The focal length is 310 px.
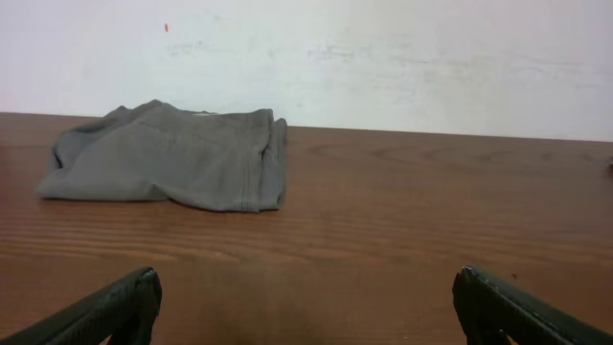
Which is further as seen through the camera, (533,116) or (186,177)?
(533,116)

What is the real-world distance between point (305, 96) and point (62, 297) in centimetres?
44.6

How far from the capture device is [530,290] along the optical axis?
30.7 centimetres

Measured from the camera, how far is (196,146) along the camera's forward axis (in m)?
0.44

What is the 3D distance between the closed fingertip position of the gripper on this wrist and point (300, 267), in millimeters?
223

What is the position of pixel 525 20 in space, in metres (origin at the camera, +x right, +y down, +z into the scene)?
(0.372, -0.262, 0.528)

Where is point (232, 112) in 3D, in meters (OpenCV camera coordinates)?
(-0.143, -0.113, 0.580)

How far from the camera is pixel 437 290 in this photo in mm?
299

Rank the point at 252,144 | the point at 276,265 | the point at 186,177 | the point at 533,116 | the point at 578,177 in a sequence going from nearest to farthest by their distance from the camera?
the point at 276,265 < the point at 186,177 < the point at 252,144 < the point at 578,177 < the point at 533,116

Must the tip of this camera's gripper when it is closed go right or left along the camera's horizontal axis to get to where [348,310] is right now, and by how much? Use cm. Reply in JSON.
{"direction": "right", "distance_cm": 3.6}

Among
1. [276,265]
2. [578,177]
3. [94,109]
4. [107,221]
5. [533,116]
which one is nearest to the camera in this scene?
[276,265]

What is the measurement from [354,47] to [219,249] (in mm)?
403

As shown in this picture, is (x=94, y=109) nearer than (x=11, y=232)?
No

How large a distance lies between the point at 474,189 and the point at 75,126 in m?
0.67

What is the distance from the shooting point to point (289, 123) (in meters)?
0.60

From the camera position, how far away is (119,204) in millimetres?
369

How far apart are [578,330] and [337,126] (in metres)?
0.56

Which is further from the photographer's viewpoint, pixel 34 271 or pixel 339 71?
pixel 339 71

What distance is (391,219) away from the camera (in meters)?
0.39

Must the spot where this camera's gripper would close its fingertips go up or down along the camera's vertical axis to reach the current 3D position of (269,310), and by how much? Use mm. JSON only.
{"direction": "down", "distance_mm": 84}

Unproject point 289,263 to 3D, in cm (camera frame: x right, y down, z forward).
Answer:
(-1.9, 9.1, 31.4)

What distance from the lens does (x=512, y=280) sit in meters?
0.32

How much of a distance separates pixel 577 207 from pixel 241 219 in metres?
0.47

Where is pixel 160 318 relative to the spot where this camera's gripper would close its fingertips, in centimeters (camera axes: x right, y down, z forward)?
(-12.0, 8.5, 15.7)

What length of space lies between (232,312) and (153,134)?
286mm

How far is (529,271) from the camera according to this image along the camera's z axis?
329 millimetres

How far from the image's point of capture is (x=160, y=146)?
0.42 meters
